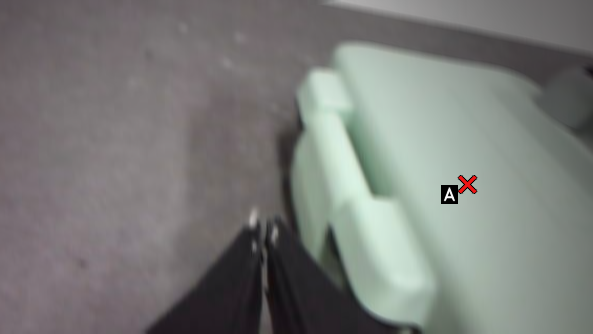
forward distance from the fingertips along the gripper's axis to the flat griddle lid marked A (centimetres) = 9.3
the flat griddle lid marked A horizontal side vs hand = right
